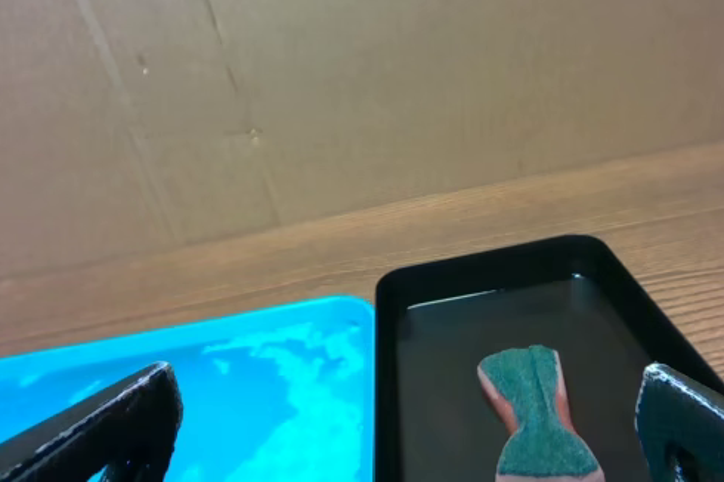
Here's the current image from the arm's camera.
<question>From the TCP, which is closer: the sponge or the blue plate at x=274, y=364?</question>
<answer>The sponge.</answer>
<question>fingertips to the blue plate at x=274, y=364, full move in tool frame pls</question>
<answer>109 mm to the left, then 202 mm down, then 231 mm forward.</answer>
